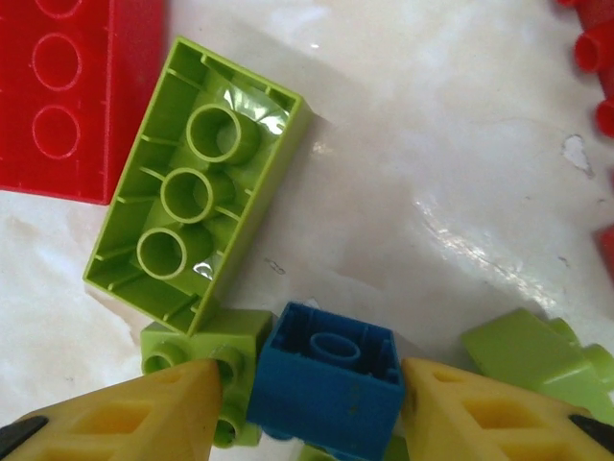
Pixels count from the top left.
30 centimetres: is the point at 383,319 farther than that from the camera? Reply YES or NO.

NO

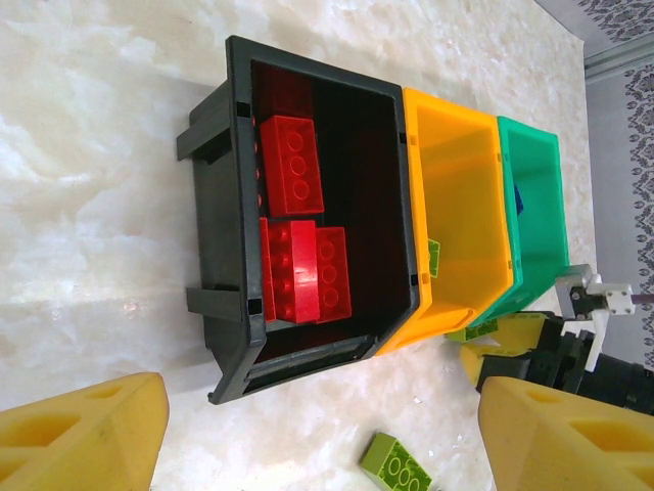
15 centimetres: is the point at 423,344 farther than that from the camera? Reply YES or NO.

YES

